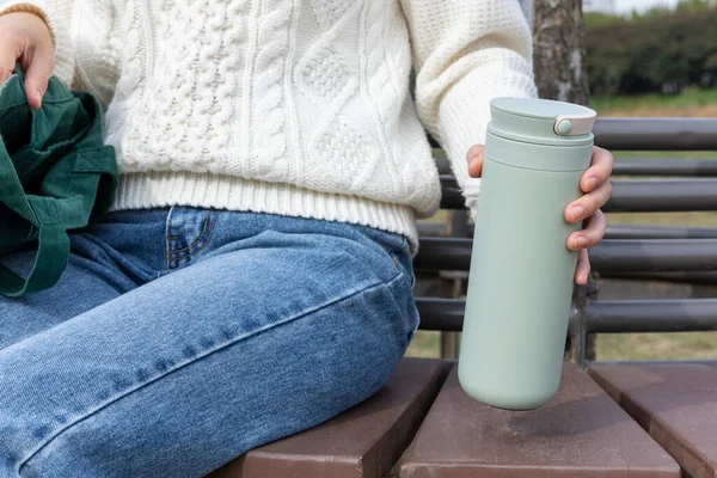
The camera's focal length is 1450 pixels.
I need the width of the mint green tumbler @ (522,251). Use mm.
approx. 69 mm
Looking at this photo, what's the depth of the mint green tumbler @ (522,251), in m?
approx. 0.984 m
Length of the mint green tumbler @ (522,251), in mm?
approx. 211 mm
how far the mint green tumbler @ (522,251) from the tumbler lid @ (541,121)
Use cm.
approx. 9.0 cm
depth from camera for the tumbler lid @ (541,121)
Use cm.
approx. 96.5 cm
